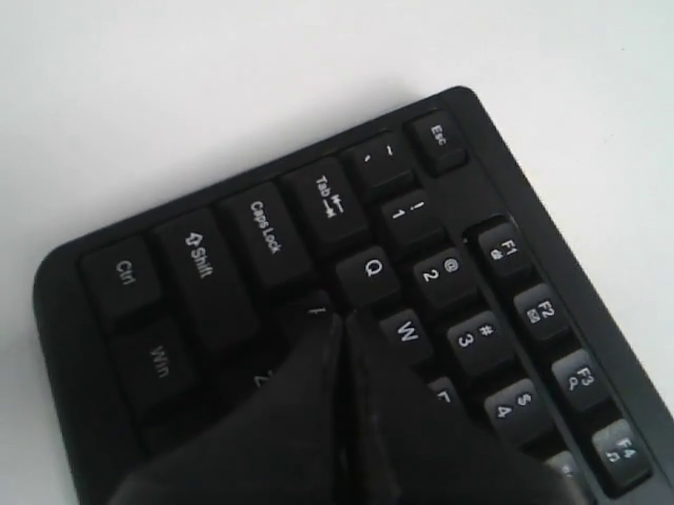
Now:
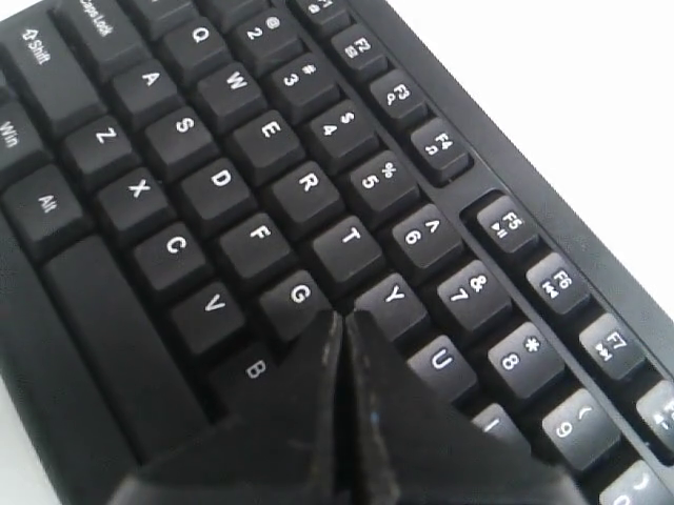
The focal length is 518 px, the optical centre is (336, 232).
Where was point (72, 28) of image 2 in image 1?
[238, 237]
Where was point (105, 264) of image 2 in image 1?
out of view
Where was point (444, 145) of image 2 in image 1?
[631, 453]
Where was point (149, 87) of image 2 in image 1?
hidden
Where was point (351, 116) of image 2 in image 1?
[530, 397]
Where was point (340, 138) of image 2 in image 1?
[517, 424]
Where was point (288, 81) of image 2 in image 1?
[463, 341]
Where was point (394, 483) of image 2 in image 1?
on the gripper
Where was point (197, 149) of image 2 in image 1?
hidden
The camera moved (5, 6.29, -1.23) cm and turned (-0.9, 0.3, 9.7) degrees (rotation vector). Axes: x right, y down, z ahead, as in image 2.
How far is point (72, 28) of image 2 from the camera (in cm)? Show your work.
Same point in image 1: (238, 237)
Lens distortion: small
Corrected for the turn = (238, 237) rotated by (0.9, -0.3, -9.7) degrees = (237, 246)
Parallax in y = 246 - 28 = 218 px
Pixels from centre = 246 - 232 = 14 px
Depth = (focal length * move down - pixels from centre * move ahead) / parallax = (518 * 6.29 - 14 * (-1.23)) / 218 = (3258.22 - (-17.22)) / 218 = 3275.44 / 218 = 15.0 cm
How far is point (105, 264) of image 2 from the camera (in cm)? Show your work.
Same point in image 1: out of view, so can't triangulate
Depth: about 13.1 cm
